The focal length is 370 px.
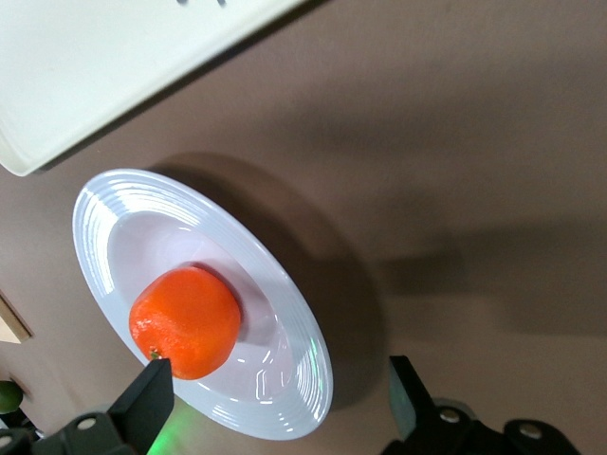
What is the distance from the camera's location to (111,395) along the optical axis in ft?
1.799

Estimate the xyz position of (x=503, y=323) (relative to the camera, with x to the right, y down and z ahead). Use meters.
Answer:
(0.092, 0.044, 0.171)

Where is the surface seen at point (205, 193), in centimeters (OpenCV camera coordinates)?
(-6.3, -2.2, 23.1)

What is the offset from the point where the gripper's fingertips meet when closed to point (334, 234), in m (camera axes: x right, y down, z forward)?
(0.026, -0.057, 0.032)

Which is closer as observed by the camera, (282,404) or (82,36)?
(82,36)

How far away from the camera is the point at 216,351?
0.236 metres

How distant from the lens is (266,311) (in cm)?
24.7

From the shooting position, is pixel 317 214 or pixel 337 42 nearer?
pixel 337 42

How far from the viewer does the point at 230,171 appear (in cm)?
21.1

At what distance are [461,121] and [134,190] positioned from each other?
17.3 cm

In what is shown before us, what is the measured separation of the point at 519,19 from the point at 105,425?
0.579 ft

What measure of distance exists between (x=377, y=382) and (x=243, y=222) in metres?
0.133

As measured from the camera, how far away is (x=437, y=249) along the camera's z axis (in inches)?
6.67

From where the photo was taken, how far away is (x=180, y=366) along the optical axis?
0.229m

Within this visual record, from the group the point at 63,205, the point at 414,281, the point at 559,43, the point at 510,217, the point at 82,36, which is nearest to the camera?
the point at 559,43

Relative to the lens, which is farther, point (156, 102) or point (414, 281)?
point (156, 102)

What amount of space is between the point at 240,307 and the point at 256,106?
0.143 metres

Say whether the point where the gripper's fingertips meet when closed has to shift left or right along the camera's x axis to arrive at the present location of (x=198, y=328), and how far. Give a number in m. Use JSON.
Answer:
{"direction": "left", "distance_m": 0.056}

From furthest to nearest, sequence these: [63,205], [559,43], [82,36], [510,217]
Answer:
[63,205] > [82,36] > [510,217] > [559,43]

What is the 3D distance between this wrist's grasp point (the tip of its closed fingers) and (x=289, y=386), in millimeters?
89

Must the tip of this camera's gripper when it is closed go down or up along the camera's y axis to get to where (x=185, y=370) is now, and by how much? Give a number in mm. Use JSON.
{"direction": "down", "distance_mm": 29}

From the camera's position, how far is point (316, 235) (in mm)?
202

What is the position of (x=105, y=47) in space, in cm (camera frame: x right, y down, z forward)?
(-11.4, -10.4, 20.8)

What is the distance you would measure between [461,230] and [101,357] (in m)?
0.505

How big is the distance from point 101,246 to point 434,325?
0.756ft

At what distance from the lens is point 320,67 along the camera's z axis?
0.157 metres

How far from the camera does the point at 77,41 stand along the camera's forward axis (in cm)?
21.7
